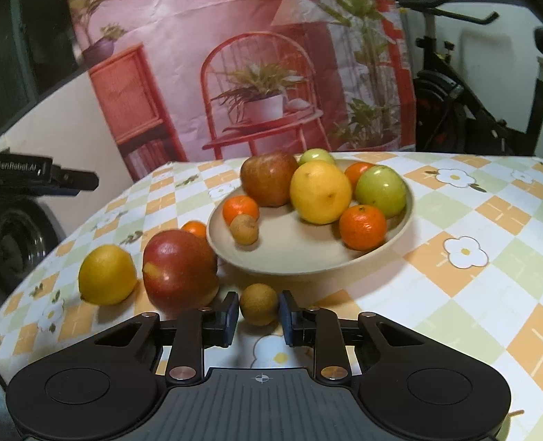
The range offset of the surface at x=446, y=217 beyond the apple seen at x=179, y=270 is 4.1 centimetres.
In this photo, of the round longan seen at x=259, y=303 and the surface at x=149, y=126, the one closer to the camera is the round longan seen at x=259, y=303.
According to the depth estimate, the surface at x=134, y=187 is 54.6 centimetres from the camera.
